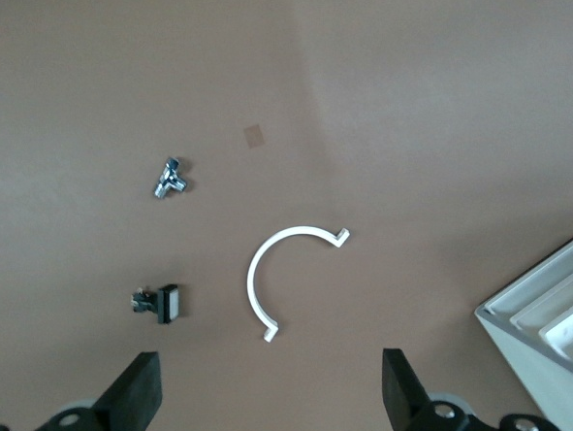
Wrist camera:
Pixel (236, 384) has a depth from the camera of 22.4 inches.
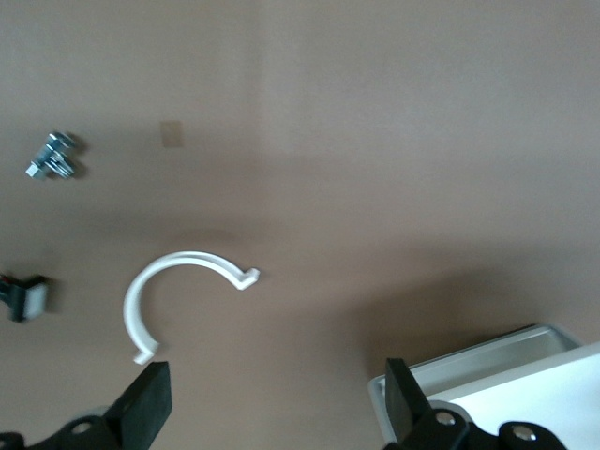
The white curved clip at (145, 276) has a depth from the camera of 17.7 inches.
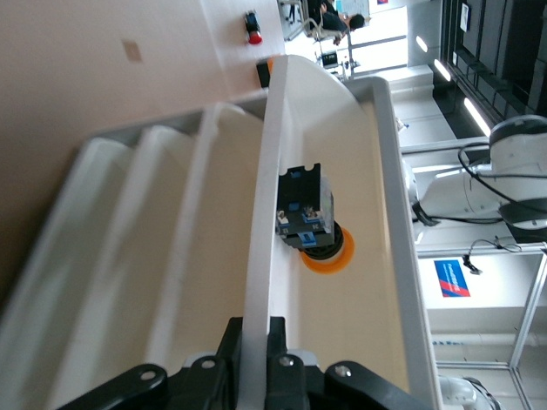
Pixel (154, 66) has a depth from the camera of 18.2 inches.
